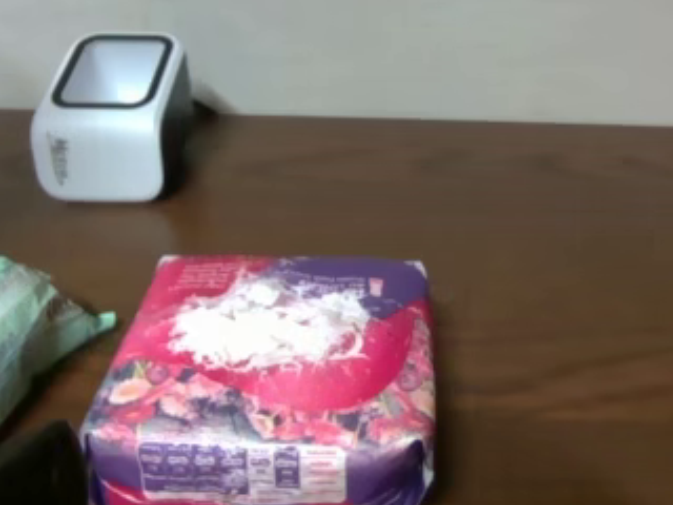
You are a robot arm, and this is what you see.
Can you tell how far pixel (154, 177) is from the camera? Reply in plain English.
Around 19.0 inches.

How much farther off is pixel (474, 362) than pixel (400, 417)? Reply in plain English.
3.8 inches more distance.

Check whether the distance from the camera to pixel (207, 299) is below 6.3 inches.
No

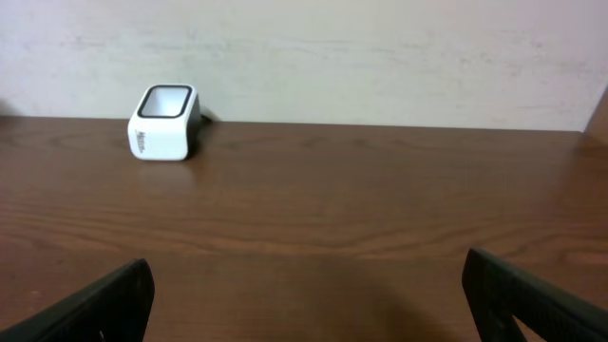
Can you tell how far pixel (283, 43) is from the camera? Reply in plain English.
Around 21.3 inches.

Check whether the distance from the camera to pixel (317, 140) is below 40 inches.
Yes

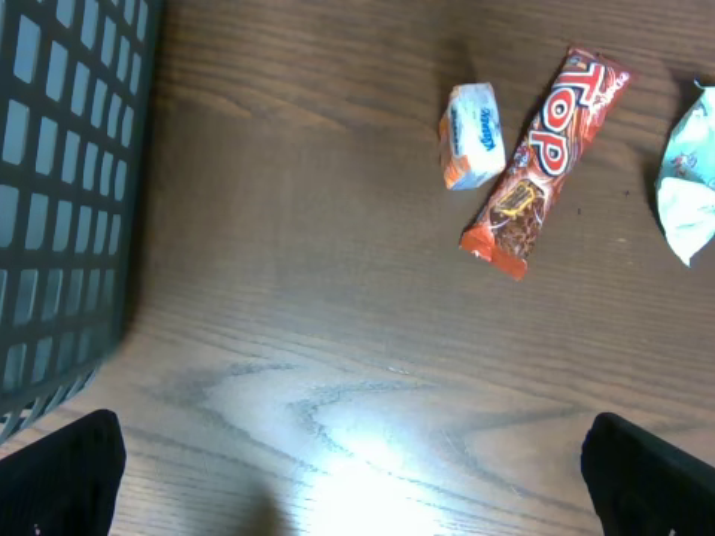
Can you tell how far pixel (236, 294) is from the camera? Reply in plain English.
Around 14.4 inches.

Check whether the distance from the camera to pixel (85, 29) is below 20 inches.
Yes

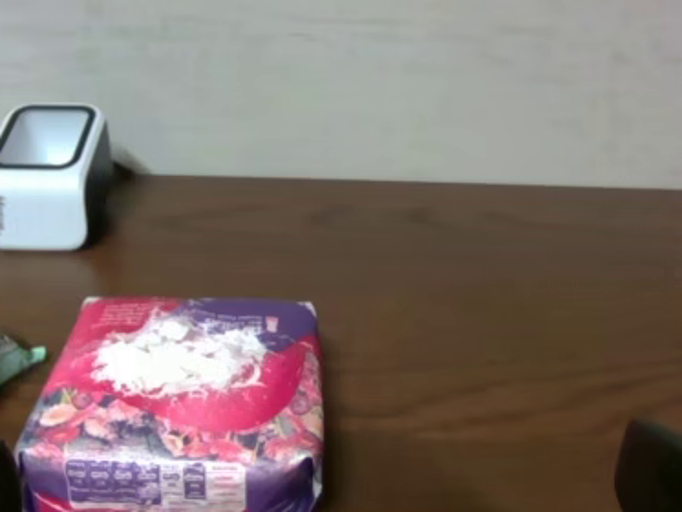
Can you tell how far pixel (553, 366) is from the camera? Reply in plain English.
Around 15.0 inches.

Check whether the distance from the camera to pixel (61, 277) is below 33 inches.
Yes

